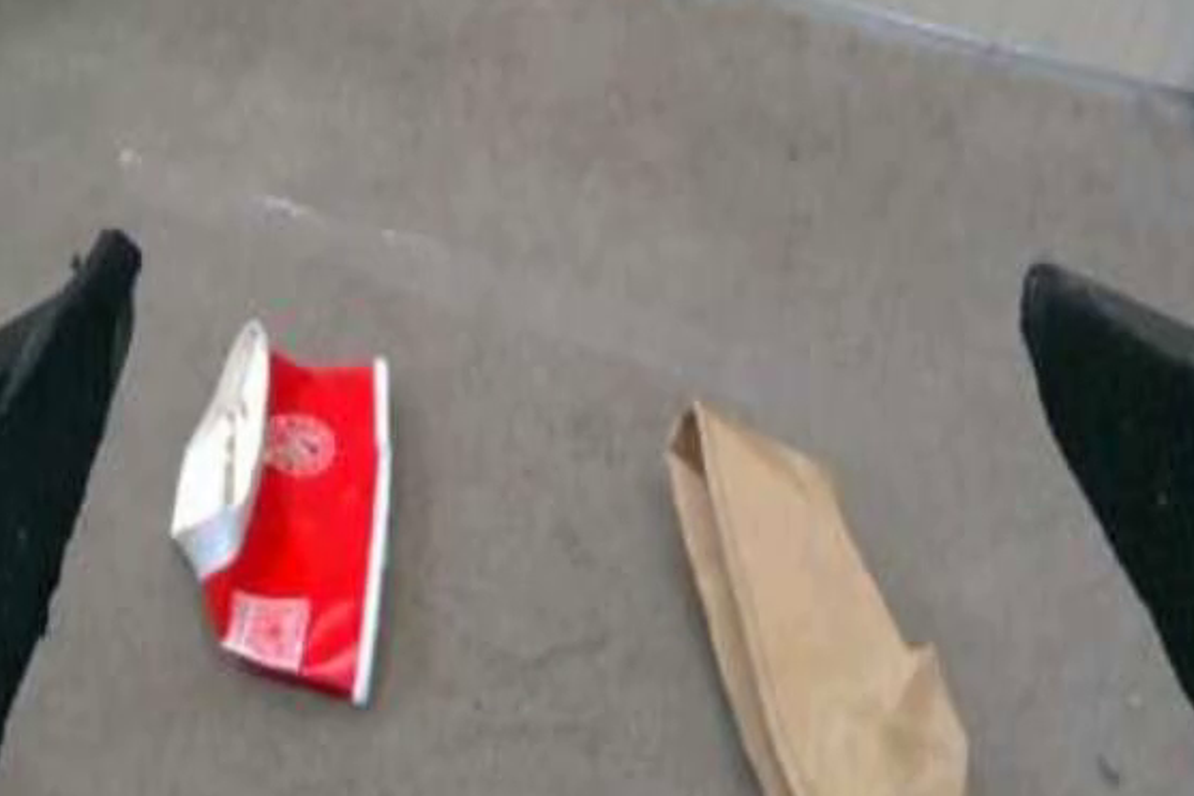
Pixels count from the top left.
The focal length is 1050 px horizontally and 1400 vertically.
Q: Width across the red-and-white wrapper at pixel (284, 468), please. Report lengths in m. Just the number.
A: 0.104
Q: For the red-and-white wrapper at pixel (284, 468) and the tan paper bag at pixel (847, 726), whose distance to the camera is larger?
A: red-and-white wrapper
Q: What is the length of the red-and-white wrapper at pixel (284, 468) at its widest or tallest, whichever is longer (m)? Just the number.
A: 0.147
